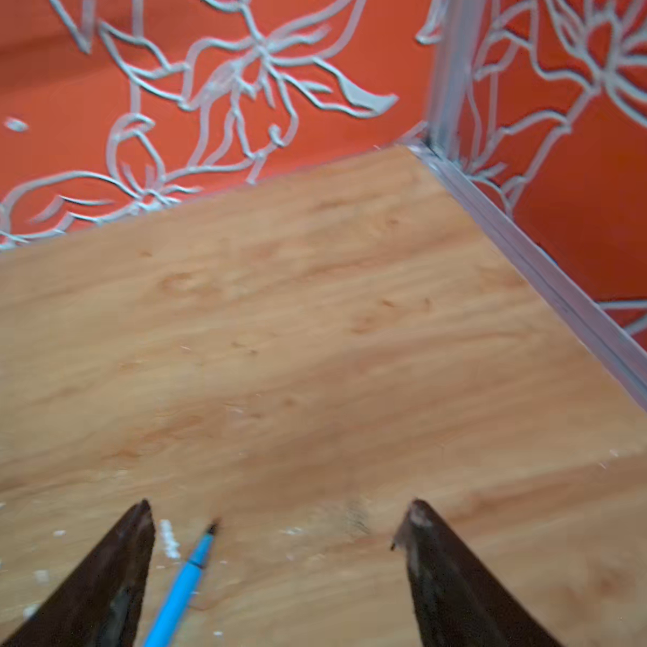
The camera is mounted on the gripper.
Would pushing the slim blue marker pen at 166,623 toward the gripper mean moving it leftward in the camera's view?
No
If one sentence says the slim blue marker pen at 166,623 is not left of centre and another says the slim blue marker pen at 166,623 is not right of centre, which sentence is wrong, the first or the second?
The first
